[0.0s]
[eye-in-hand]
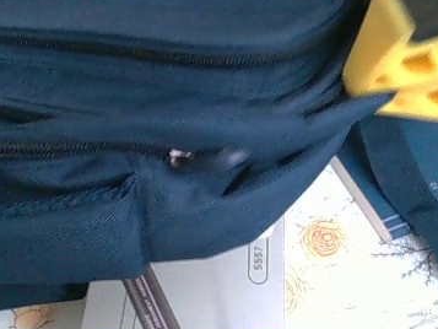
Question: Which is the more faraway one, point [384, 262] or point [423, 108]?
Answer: It would be point [384, 262].

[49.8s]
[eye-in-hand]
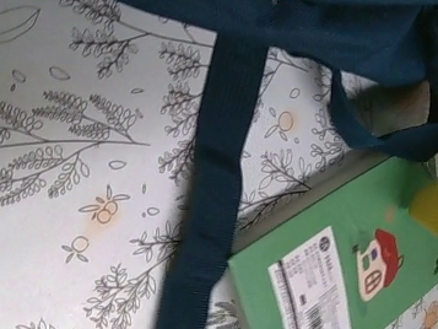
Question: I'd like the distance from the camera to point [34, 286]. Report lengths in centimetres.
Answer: Its depth is about 15.2 cm.

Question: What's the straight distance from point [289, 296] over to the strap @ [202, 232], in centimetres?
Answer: I'd say 5.3 cm.

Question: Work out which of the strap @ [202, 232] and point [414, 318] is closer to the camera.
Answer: The strap @ [202, 232] sits closer.

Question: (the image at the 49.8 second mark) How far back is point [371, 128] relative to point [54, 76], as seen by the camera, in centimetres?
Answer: 10.9 cm more distance.

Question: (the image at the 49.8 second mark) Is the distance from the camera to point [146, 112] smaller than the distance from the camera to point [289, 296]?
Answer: yep

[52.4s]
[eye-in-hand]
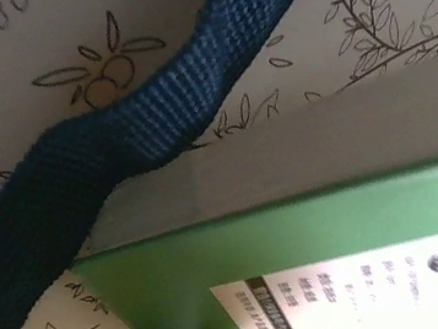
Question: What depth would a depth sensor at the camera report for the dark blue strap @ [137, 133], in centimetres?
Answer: About 7.0 cm from the camera.

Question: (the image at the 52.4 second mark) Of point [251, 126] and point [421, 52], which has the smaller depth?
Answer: point [251, 126]

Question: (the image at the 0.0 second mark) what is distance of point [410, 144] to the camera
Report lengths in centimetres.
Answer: Looks like 29.0 cm.

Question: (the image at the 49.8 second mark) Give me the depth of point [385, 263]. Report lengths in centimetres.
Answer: Around 25.1 cm.

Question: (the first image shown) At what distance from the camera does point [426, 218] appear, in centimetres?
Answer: Its depth is about 26.2 cm.

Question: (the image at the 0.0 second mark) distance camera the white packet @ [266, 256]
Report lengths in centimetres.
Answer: I'd estimate 24.8 cm.

